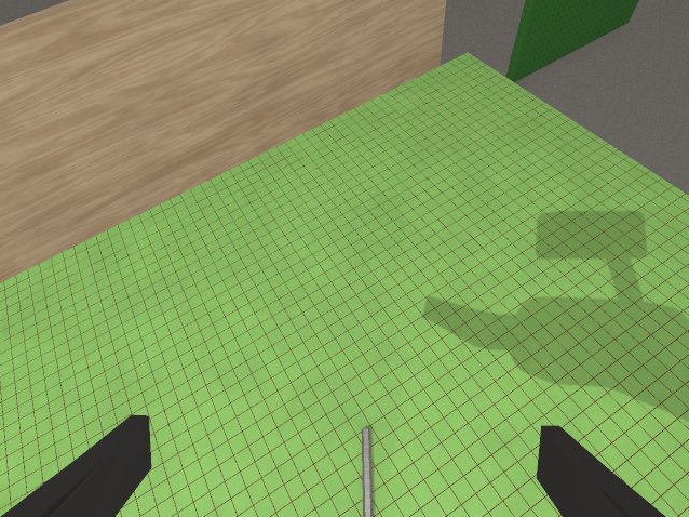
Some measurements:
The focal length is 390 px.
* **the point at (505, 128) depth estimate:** 52 cm
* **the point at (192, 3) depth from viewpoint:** 45 cm
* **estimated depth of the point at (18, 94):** 42 cm
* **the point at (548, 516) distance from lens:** 30 cm
